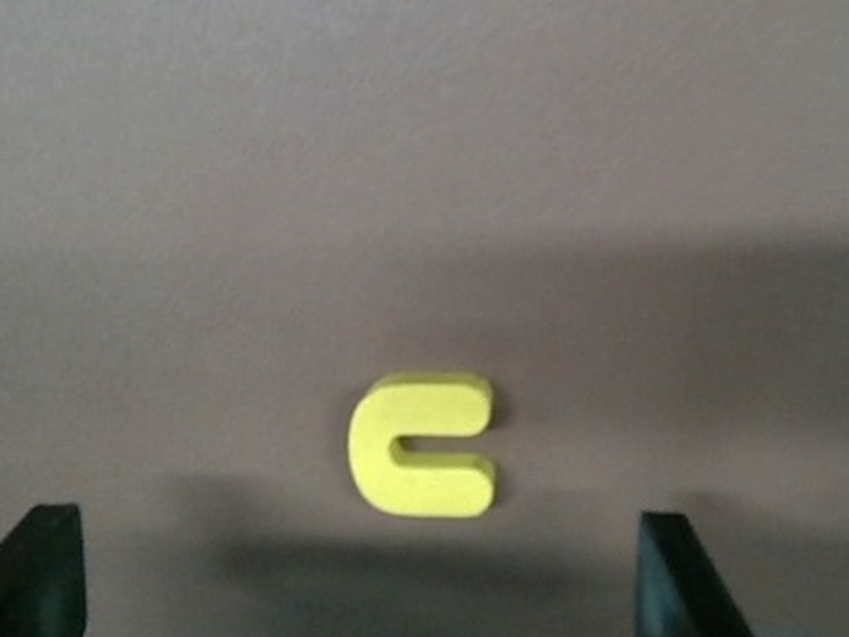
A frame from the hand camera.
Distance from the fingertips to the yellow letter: 11 millimeters.
